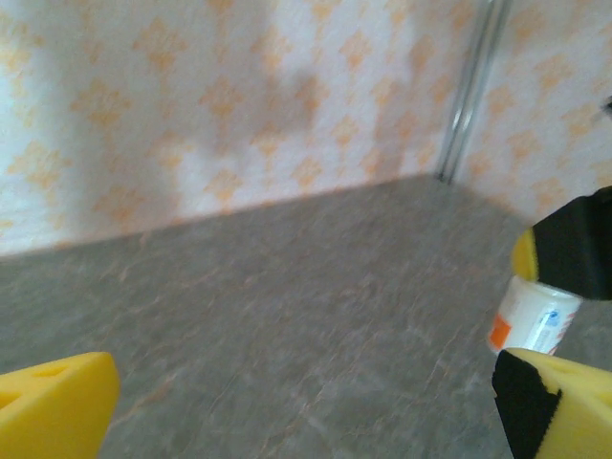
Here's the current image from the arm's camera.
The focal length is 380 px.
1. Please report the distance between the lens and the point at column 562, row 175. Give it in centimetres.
Depth: 62.3 cm.
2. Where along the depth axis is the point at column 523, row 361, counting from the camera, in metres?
Its depth is about 0.082 m.
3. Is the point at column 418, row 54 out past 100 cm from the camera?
no
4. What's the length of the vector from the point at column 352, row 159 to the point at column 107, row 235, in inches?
Roughly 16.0 in.
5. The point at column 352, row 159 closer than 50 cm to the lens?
no
